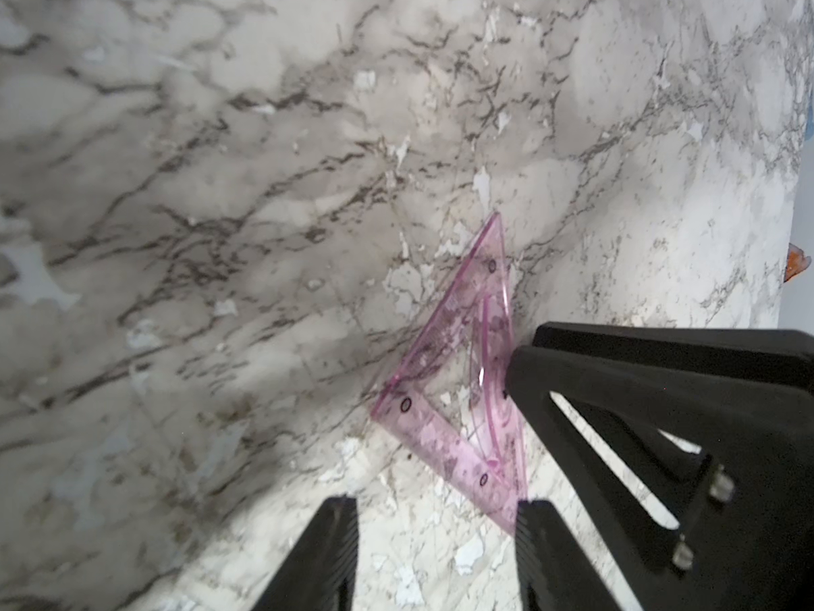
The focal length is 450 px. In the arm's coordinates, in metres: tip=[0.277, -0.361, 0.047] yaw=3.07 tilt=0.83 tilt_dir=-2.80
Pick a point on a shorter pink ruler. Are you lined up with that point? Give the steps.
Shorter pink ruler: at (449, 370)
Spot straight below the gripper: (347, 455)
Error right in the image: about 0.037 m
Error up in the image: about 0.012 m
Image right, in the arm's axes = (cos(yaw), sin(yaw)) = (cos(3.07), sin(3.07)) = (-0.997, 0.072)
Image up, in the arm's axes = (-sin(yaw), cos(yaw)) = (-0.072, -0.997)
Move = error right * image right + error up * image up = 0.037 * (-0.997, 0.072) + 0.012 * (-0.072, -0.997) = (-0.038, -0.009) m
Goal = tip + move = (0.277, -0.361) + (-0.038, -0.009) = (0.239, -0.370) m
Distance to move = sqrt((-0.038)^2 + (-0.009)^2) = 0.039 m
Lined up (within 0.02 m)? 0.039 >= 0.02, so no
